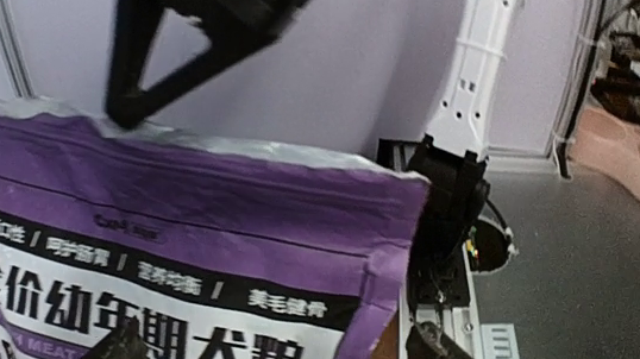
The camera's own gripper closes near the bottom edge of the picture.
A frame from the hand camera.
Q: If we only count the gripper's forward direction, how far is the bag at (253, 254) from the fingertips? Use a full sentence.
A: The remaining forward travel before the fingers are even with the bag is 6.5 centimeters.
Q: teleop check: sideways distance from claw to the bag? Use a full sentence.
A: To line the gripper up with the bag, it needs to move 1.0 centimeters to the left.
